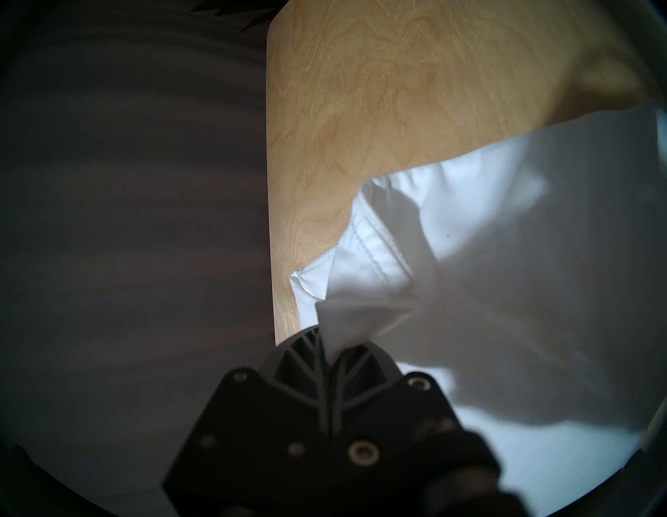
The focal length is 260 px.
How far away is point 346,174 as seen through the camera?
20.2 cm

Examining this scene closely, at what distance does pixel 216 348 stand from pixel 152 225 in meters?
0.41

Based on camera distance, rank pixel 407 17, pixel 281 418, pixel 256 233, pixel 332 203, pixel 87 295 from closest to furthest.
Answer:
1. pixel 281 418
2. pixel 407 17
3. pixel 332 203
4. pixel 87 295
5. pixel 256 233

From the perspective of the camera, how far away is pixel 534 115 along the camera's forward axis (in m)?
0.10

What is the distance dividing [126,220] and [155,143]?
0.22 m

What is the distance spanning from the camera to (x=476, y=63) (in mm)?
116

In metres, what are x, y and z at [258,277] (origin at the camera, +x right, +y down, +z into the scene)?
(-0.238, 0.072, 0.833)

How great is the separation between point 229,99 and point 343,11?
0.69 metres

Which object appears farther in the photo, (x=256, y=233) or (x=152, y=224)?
(x=256, y=233)

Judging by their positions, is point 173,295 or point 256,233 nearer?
point 173,295

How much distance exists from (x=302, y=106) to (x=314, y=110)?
0.95 inches

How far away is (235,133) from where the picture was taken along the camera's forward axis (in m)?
0.75

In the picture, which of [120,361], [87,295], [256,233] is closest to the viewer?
[87,295]

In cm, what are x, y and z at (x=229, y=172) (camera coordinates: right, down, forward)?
(-30.6, -25.5, 75.1)

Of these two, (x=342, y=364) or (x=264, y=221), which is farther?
(x=264, y=221)

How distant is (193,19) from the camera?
61.6 centimetres

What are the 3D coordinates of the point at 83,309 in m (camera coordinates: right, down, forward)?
(-0.615, 0.133, 0.525)

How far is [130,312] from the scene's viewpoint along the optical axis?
0.60 metres

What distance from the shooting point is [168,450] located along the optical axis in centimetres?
65.6

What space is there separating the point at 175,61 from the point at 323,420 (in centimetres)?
92.9

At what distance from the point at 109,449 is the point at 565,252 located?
1033 millimetres

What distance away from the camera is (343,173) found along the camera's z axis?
0.670 ft

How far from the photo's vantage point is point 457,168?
12.8 centimetres
